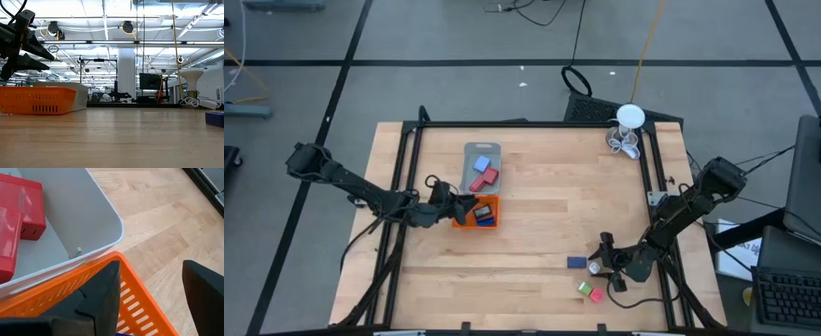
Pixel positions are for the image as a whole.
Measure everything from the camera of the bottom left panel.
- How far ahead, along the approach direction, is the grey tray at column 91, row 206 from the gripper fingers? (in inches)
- 4 inches along the approach axis.
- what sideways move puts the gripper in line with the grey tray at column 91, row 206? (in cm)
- That's 5 centimetres left.
